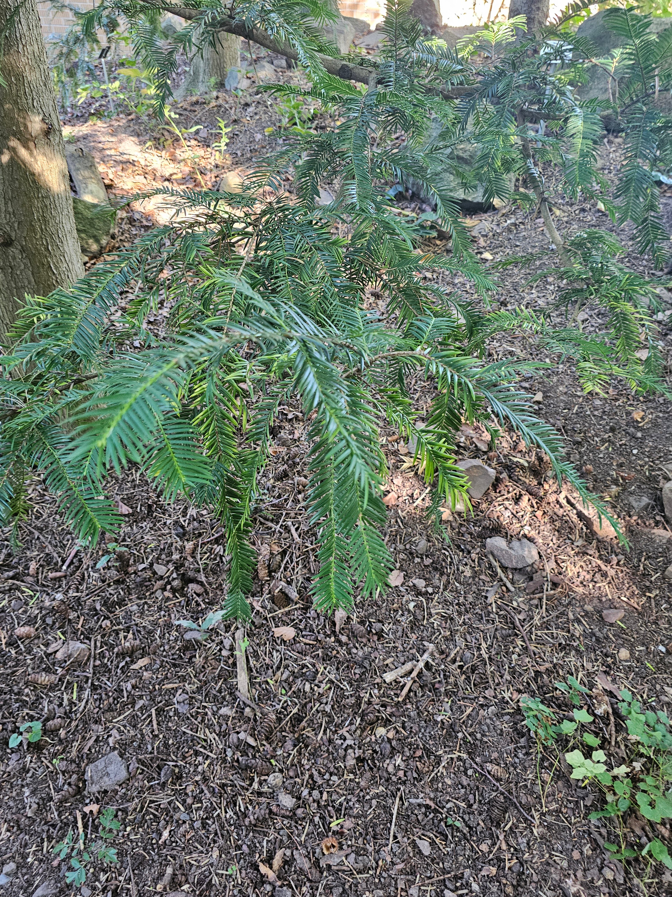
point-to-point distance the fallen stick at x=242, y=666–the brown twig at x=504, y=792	40.3 cm
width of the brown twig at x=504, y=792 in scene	0.4 cm
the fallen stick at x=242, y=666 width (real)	1.6 cm
